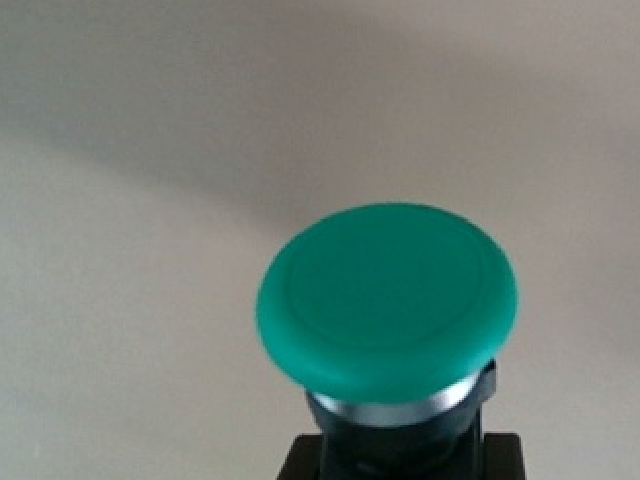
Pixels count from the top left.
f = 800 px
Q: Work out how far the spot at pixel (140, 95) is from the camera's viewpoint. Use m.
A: 0.230 metres
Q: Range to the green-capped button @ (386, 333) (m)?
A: 0.117 metres
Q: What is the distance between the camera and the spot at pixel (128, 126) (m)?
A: 0.238 metres
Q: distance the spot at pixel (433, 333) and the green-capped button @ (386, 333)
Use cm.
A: 0.7 centimetres
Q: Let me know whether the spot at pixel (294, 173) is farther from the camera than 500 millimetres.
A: no
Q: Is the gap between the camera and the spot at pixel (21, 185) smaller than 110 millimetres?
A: no
